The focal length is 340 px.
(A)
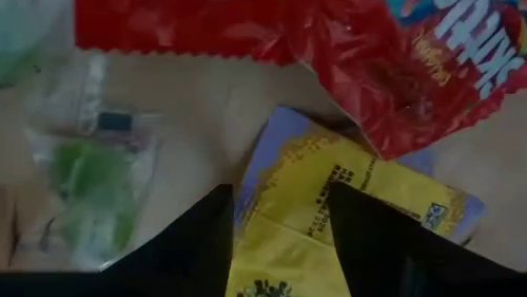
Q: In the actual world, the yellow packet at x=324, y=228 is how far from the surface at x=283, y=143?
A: about 3.3 cm
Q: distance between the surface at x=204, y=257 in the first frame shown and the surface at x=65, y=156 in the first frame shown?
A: about 5.4 cm
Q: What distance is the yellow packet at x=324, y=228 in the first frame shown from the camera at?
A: about 11.5 cm
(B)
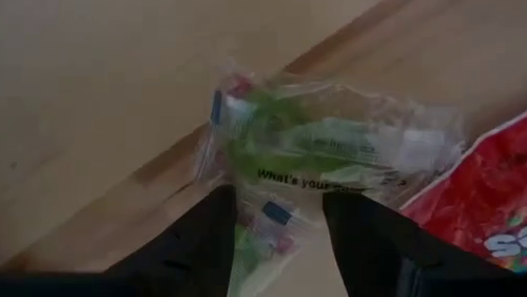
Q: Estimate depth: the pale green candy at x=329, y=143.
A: about 9.8 cm
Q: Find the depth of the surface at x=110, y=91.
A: about 9.0 cm
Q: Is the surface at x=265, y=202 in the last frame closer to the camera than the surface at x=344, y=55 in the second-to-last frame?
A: no
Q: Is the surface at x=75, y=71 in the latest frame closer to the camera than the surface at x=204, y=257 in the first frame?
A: no
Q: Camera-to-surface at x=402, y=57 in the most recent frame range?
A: about 9.7 cm
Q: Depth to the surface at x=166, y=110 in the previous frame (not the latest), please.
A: about 9.3 cm
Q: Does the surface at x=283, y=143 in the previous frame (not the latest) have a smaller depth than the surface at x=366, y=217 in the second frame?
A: no
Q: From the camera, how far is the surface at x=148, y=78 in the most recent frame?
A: about 9.0 cm
